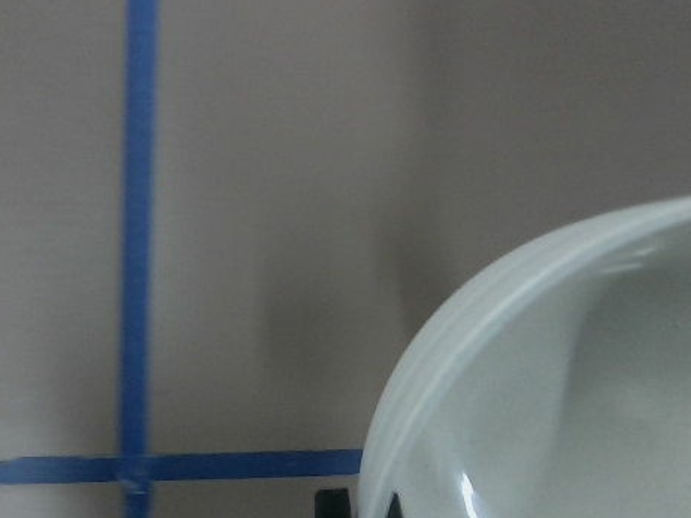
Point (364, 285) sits 24cm from the camera.
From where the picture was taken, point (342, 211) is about 23cm away.
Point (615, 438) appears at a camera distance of 21cm.
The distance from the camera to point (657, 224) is 19cm.
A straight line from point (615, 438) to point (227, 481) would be 13cm long.
